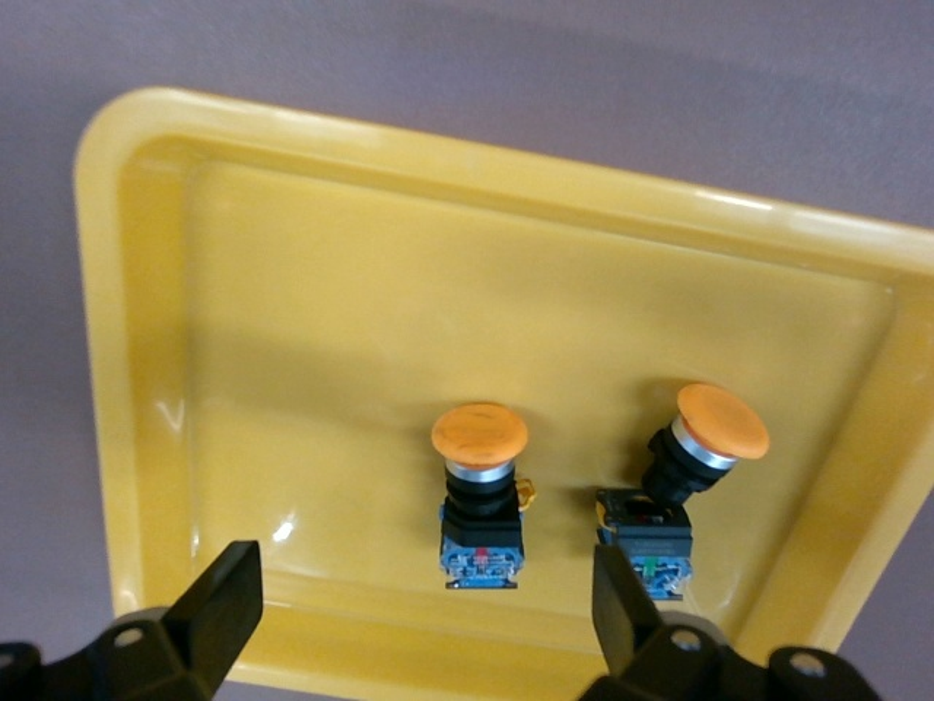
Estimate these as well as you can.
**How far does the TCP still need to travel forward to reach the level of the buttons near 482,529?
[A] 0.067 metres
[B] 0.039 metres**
A

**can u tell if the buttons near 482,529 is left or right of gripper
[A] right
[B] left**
A

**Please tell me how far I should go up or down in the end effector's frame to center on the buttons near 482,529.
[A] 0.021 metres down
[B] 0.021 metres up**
A

